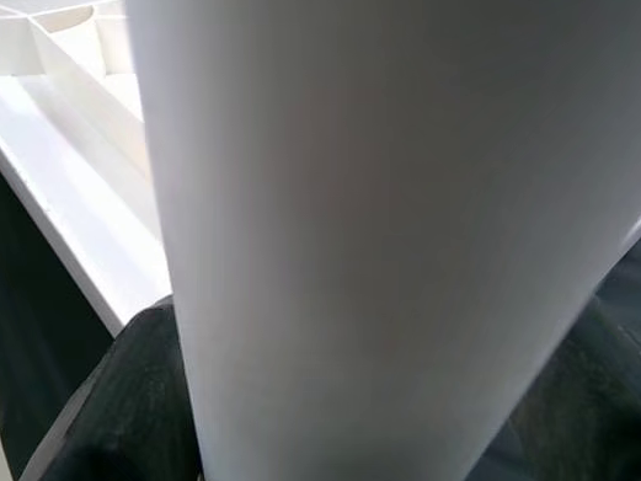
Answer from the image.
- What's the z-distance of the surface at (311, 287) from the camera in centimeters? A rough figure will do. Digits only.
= 6
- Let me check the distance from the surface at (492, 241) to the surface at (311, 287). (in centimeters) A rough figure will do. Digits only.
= 2
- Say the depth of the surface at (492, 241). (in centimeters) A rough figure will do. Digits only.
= 6
